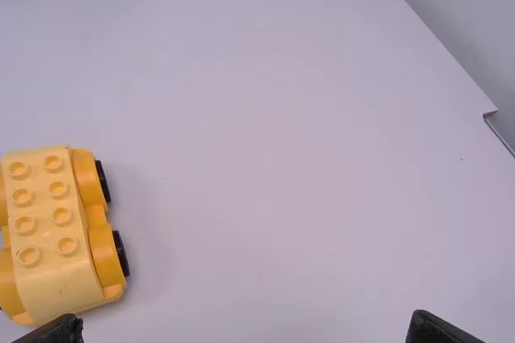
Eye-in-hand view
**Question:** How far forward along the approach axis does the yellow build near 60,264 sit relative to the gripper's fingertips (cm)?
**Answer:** 5.5 centimeters.

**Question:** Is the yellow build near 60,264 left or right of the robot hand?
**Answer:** Left.

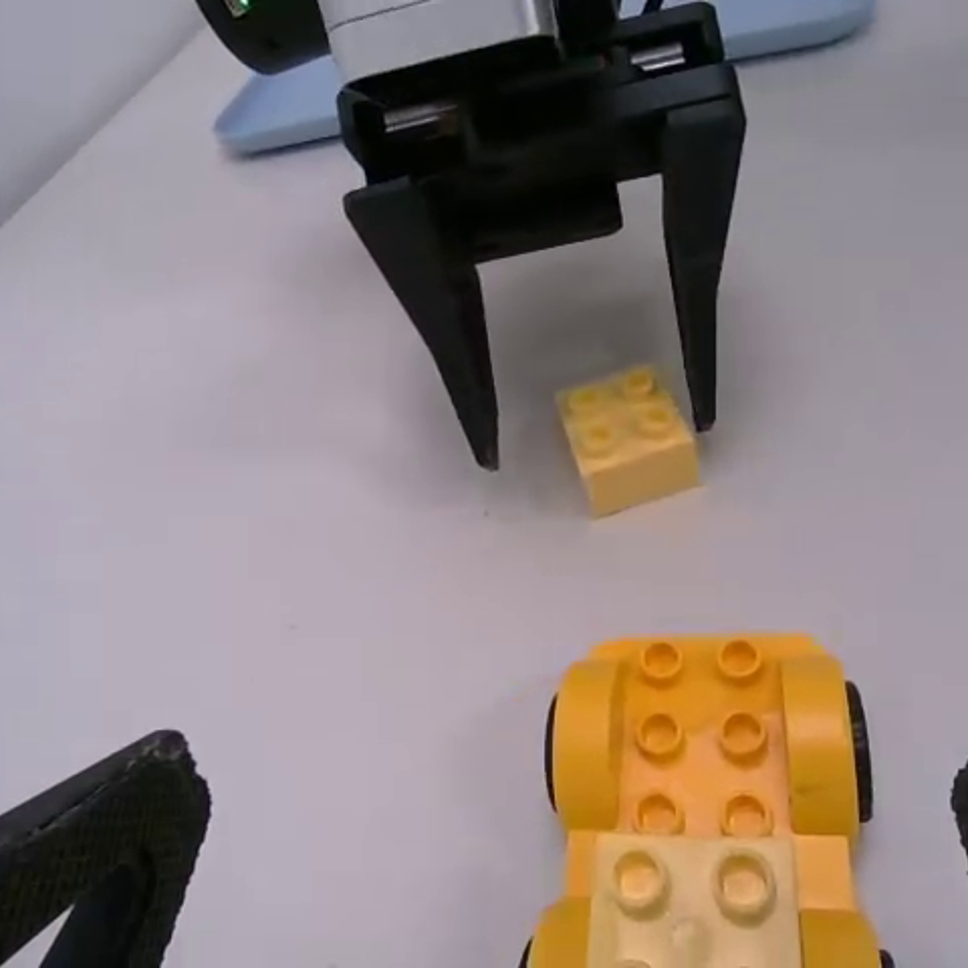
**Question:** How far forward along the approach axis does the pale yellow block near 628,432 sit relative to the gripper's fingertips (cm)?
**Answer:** 13.4 centimeters.

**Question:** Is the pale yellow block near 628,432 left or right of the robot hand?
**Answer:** Right.

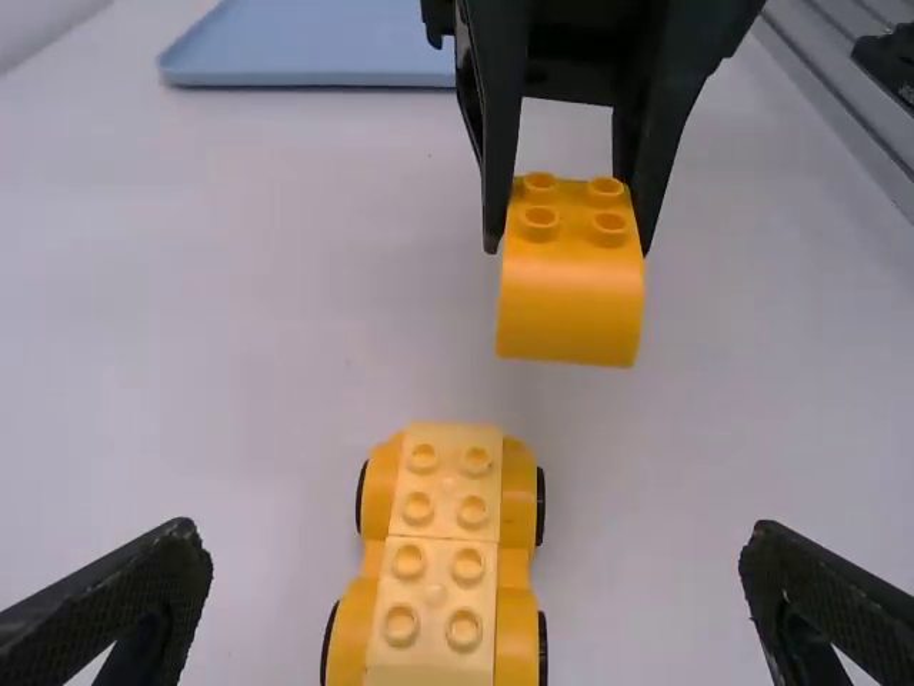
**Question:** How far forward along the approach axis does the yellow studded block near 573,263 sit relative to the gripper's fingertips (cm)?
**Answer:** 4.7 centimeters.

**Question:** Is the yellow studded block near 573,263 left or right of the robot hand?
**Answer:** Right.

